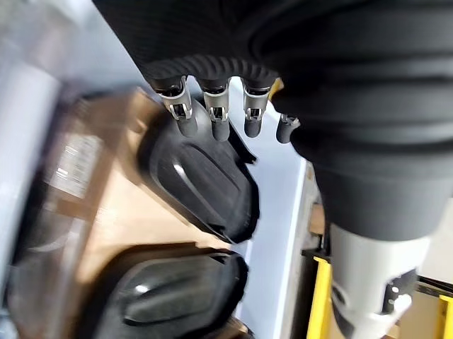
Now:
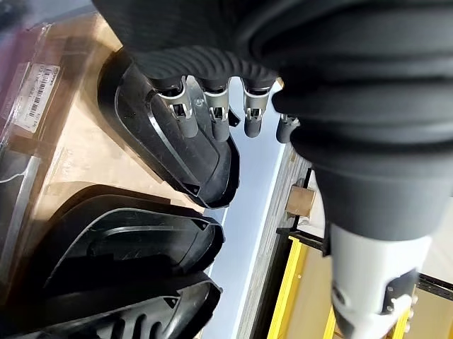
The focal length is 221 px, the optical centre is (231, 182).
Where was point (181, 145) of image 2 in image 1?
[204, 186]
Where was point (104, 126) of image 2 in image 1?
[139, 184]
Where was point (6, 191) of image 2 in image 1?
[55, 252]
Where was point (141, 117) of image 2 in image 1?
[169, 170]
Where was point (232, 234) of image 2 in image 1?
[259, 267]
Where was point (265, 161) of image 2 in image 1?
[284, 191]
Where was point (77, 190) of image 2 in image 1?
[118, 245]
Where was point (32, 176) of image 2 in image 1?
[79, 237]
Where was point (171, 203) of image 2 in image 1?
[196, 245]
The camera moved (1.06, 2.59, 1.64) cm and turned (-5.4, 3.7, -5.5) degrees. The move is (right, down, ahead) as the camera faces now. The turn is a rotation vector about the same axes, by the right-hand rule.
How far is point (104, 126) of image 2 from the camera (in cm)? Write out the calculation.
Match in image 1: (139, 184)
Lens distortion: small
With the camera's turn undone = (139, 184) rotated by (5.4, -3.7, 5.5) degrees = (122, 153)
Shift in y = 153 − 126 = 27 px
Pixels from centre = 153 − 182 = -29 px
Depth = (focal length × move down − pixels from centre × move ahead) ÷ shift = (221 × 2.59 − (-29) × 1.64) ÷ 27 = (572.39 − (-47.56)) ÷ 27 = 619.95 ÷ 27 = 23.0 cm
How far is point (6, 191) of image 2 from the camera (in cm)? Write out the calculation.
Match in image 1: (55, 252)
Lens distortion: small
With the camera's turn undone = (55, 252) rotated by (5.4, -3.7, 5.5) degrees = (29, 215)
Shift in y = 215 − 191 = 24 px
Pixels from centre = 215 − 182 = 33 px
Depth = (focal length × move down − pixels from centre × move ahead) ÷ shift = (221 × 2.59 − 33 × 1.64) ÷ 24 = (572.39 − 54.12) ÷ 24 = 518.27 ÷ 24 = 21.6 cm
